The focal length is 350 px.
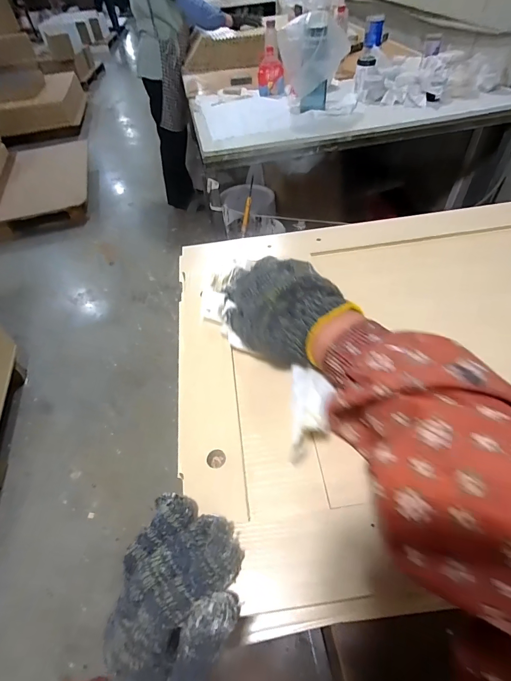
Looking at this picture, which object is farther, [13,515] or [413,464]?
[13,515]

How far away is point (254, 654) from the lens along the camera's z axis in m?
0.948

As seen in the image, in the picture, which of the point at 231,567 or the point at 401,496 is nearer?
the point at 401,496

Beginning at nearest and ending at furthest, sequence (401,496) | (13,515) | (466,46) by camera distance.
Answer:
(401,496)
(13,515)
(466,46)

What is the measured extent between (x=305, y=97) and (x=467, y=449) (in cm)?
139.8

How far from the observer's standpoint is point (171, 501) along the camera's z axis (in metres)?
0.241

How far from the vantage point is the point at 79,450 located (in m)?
1.409

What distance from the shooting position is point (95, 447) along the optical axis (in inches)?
55.46

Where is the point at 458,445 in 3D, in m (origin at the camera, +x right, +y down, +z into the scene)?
(0.104, 0.054, 0.180)

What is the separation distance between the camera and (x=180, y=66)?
170.9cm

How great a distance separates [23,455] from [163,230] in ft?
4.934

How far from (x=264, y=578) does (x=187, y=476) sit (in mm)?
87

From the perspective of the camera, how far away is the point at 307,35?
3.563ft

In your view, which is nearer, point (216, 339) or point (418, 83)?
point (216, 339)

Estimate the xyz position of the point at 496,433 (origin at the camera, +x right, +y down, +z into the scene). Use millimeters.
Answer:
(121, 47, 175)

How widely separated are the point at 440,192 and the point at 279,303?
237.0cm

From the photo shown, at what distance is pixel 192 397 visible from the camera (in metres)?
0.309

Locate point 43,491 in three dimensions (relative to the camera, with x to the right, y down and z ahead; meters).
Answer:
(-0.795, 0.566, 1.310)

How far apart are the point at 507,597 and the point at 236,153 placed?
3.987 ft

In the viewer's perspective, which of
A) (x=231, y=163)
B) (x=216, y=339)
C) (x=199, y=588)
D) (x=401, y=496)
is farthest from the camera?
(x=231, y=163)

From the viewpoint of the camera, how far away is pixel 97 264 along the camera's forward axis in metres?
2.130

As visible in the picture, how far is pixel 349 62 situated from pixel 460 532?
6.388 feet

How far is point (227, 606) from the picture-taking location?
0.196m
